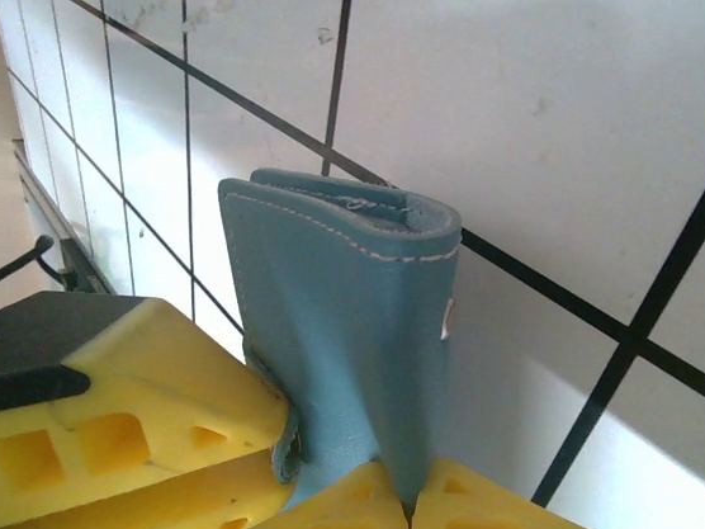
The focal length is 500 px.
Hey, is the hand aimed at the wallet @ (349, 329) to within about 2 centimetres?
No
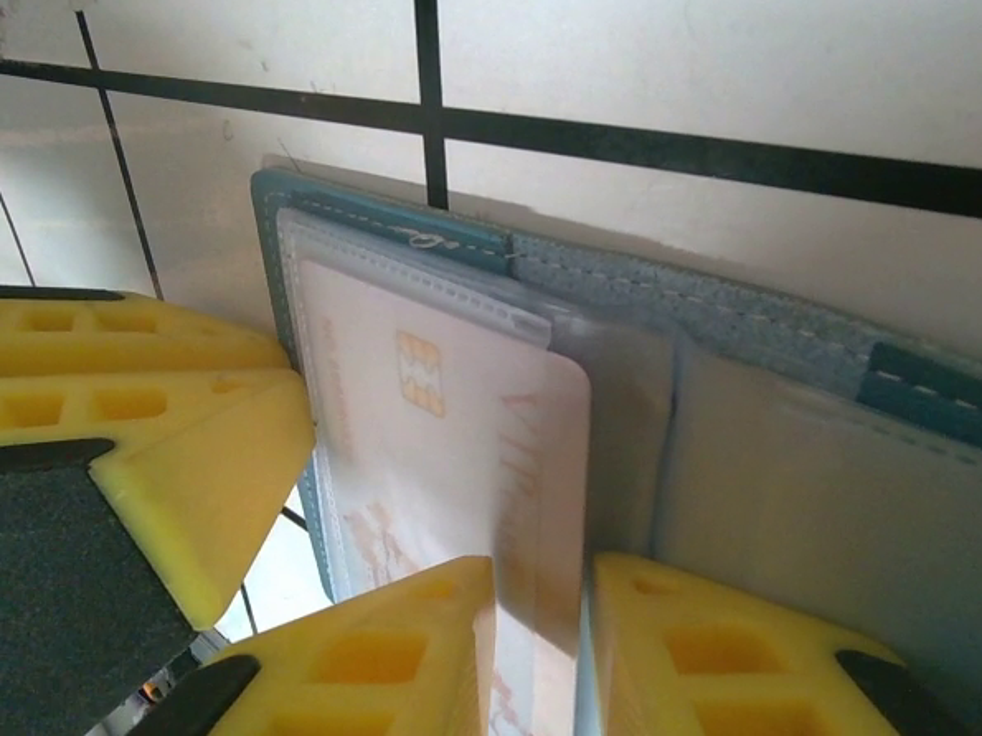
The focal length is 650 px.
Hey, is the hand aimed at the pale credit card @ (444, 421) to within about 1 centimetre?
No
